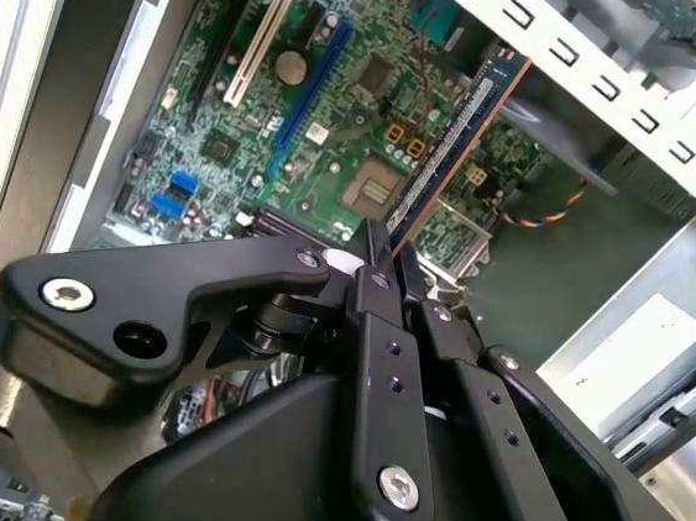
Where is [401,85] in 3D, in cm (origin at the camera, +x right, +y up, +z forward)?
(3.6, 11.8, 33.0)

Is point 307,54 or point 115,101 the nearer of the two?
point 115,101

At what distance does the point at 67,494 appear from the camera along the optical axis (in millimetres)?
64

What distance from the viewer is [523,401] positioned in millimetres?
104

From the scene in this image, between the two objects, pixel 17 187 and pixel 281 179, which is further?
pixel 281 179

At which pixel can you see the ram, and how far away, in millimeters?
(454, 135), 138 millimeters

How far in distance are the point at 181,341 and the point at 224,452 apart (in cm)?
1.7

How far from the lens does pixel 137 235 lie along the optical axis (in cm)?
38.5

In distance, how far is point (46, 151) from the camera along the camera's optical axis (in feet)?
0.616

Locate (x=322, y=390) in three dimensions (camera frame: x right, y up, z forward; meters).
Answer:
(-0.004, -0.022, 0.082)

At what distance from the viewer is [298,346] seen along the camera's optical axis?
108 millimetres

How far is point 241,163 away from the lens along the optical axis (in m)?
0.352

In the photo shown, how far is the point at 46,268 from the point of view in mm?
70

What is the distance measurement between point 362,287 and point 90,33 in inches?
5.41

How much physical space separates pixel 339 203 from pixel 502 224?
4.89 inches

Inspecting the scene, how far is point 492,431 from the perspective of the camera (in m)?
0.080

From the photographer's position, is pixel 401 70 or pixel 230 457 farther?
pixel 401 70

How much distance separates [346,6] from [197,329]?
0.278 meters
